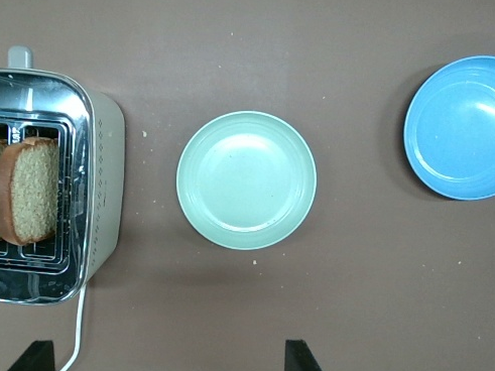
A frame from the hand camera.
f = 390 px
Of the two objects the toaster at (14, 103) and the mint-green plate at (247, 166), which is at the greater distance from the gripper's fingertips?
=> mint-green plate
If the bread slice at (25, 180) stays put, does the mint-green plate at (247, 166) need a nudge closer to the camera or farther from the camera to meet it?
=> closer
Assuming the camera doesn't move, which way should the bread slice at (25, 180) be pushed sideways so it sits in the horizontal centre of the image?
=> right
Looking at the picture, is the toaster at (14, 103) down or up from the bread slice at (25, 180)? Just say which.
=> up
